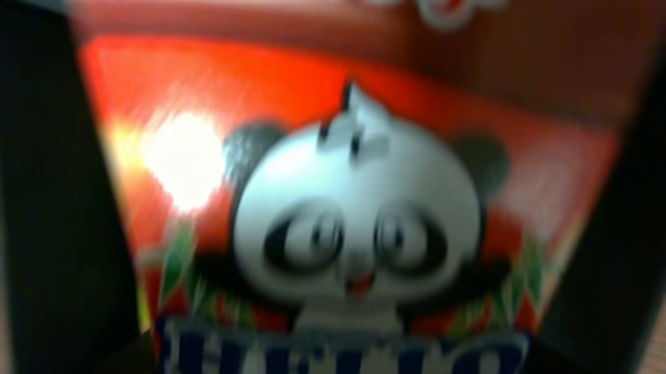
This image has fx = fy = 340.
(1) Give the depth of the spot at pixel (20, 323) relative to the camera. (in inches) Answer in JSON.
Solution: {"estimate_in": 5.1}
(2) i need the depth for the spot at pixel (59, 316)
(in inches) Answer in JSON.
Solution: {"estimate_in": 5.6}
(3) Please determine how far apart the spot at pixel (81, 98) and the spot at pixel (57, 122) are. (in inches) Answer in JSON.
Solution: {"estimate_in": 0.5}
